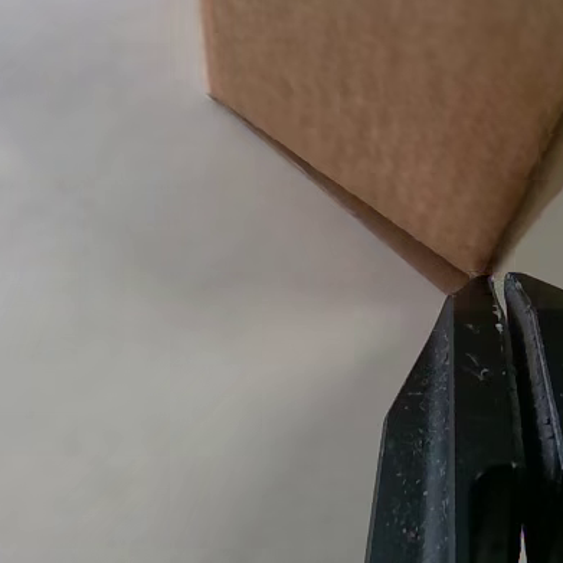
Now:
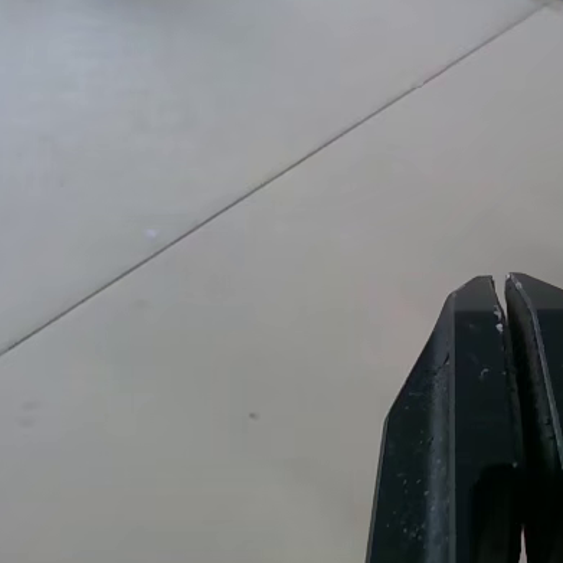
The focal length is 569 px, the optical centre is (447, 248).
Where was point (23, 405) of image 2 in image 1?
out of view
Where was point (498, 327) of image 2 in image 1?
on the gripper
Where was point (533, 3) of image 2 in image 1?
out of view
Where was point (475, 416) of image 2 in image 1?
on the gripper
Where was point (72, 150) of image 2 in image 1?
out of view
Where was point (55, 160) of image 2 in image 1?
out of view
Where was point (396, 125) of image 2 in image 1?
out of view
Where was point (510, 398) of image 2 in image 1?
on the gripper
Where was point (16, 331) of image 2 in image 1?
out of view
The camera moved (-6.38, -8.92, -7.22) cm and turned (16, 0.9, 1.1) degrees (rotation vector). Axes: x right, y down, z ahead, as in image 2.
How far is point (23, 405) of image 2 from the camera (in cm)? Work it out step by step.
In image 1: out of view, so can't triangulate
Estimated depth ≈ 17.4 cm
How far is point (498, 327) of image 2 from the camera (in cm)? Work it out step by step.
In image 1: it moves with the camera, so can't triangulate
Estimated depth ≈ 7.4 cm
